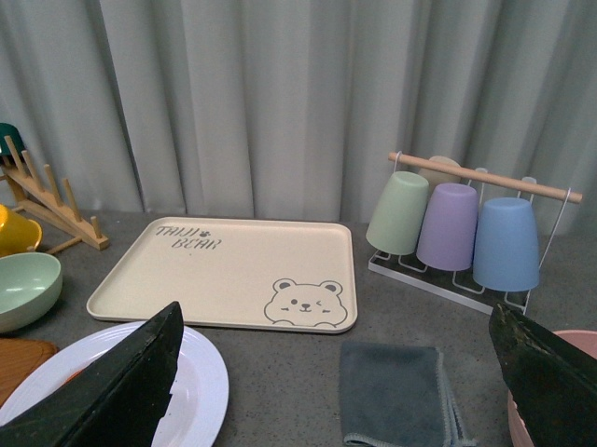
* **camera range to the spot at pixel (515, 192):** 51.1 cm.
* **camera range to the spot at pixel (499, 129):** 65.4 cm.
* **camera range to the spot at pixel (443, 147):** 67.5 cm.
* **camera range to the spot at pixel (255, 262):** 62.6 cm.
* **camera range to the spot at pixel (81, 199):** 77.2 cm.
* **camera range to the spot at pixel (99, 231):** 64.9 cm.
